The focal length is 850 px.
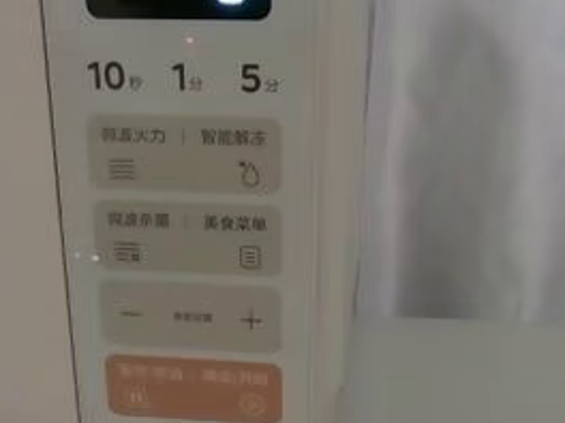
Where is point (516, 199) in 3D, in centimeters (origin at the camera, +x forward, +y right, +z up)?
(59.7, 16.5, 0.8)

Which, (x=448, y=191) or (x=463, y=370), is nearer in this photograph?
(x=463, y=370)

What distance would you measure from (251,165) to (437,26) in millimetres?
357

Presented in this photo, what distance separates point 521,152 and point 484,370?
0.590 feet

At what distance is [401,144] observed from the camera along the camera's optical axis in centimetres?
59.6

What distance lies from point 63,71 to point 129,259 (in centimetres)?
6.0

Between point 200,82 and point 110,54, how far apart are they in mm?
27

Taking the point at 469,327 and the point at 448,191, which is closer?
the point at 469,327

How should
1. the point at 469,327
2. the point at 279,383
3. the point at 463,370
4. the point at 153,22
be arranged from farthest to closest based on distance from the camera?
the point at 469,327
the point at 463,370
the point at 279,383
the point at 153,22

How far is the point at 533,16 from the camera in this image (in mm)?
563

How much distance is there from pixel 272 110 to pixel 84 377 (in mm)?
111

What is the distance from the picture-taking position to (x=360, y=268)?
24.60 inches

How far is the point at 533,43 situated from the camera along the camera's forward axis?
567mm

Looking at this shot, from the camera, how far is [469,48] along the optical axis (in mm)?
573

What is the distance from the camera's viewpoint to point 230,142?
249 millimetres

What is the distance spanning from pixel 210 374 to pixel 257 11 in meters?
0.115

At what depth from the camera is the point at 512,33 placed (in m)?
0.567

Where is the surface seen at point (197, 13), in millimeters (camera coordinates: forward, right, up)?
(239, -24, 55)

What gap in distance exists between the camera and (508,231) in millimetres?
603

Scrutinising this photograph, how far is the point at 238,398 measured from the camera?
27.5 centimetres

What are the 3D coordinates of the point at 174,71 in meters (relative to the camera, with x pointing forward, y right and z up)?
(0.244, -0.031, 0.040)

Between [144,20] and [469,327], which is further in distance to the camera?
[469,327]

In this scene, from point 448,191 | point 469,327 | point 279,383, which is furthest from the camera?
point 448,191
